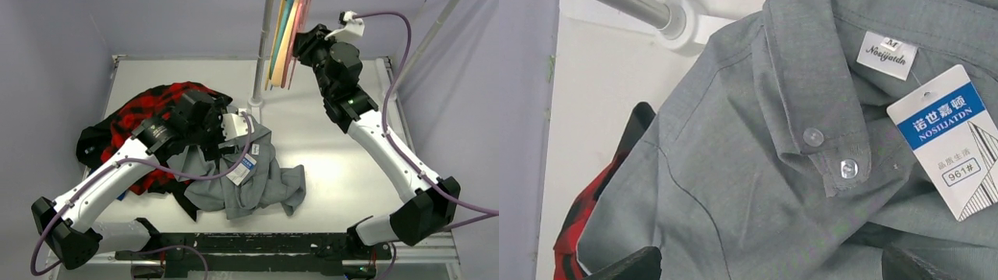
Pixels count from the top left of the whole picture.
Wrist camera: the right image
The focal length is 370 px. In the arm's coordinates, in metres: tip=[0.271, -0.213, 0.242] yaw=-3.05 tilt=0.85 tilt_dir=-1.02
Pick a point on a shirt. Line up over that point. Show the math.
Shirt: at (765, 177)
Where the gripper would land: (853, 212)
Offset right in the image ≈ -0.058 m
Offset up in the image ≈ 0.022 m
Image right, in the arm's axes = (cos(yaw), sin(yaw)) = (cos(-3.05), sin(-3.05)) = (-0.996, -0.091)
Image up, in the arm's axes = (-sin(yaw), cos(yaw)) = (0.091, -0.996)
Move = offset right · image right + offset up · image up = -0.058 · (-0.996, -0.091) + 0.022 · (0.091, -0.996) = (0.060, -0.017) m
Goal = tip + move = (0.271, -0.213) + (0.060, -0.017) = (0.331, -0.230) m
Length of the move = √(0.060² + (-0.017)²) = 0.062 m
Already lined up (within 0.02 m)? 0.062 ≥ 0.02, so no
